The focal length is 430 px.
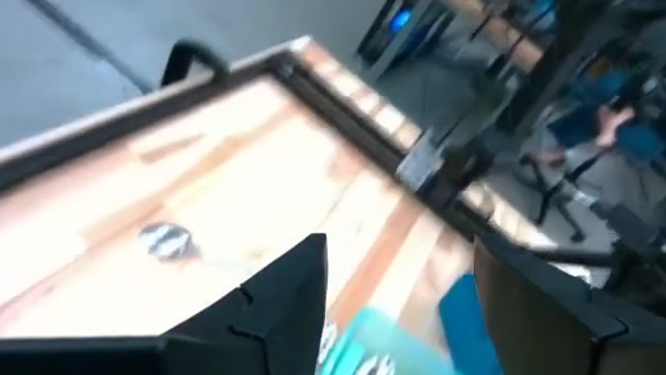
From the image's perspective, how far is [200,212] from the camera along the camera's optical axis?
514 mm

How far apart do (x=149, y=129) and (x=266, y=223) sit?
18.9cm

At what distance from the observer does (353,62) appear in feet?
8.767

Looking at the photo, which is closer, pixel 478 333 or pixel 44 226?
pixel 44 226

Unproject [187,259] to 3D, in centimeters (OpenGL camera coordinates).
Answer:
(-15.5, -7.7, -47.0)

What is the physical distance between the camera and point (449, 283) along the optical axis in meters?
0.630

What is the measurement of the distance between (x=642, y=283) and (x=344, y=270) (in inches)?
13.27

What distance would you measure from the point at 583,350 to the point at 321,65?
2.691 ft

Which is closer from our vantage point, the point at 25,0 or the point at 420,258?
the point at 420,258

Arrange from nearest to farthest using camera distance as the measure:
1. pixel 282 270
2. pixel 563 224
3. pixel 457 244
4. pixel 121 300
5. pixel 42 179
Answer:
pixel 282 270, pixel 121 300, pixel 42 179, pixel 457 244, pixel 563 224

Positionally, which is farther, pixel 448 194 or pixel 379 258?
pixel 448 194

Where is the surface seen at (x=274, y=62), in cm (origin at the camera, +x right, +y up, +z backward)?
(-10.1, 21.8, -74.7)

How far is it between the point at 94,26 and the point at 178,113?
1570mm

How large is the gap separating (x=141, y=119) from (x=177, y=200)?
0.401 ft

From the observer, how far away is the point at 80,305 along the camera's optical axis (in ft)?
1.303

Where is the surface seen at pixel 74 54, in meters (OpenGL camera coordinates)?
(-0.991, 0.512, -1.687)

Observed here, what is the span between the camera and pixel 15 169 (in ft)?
1.423

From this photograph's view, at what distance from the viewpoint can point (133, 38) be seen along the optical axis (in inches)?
74.53

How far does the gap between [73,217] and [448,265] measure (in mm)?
496

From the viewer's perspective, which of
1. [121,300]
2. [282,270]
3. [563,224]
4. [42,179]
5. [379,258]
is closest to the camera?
[282,270]

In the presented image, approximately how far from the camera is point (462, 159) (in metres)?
0.668

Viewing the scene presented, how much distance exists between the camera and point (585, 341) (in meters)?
0.059

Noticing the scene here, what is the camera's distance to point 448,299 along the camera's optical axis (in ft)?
1.860
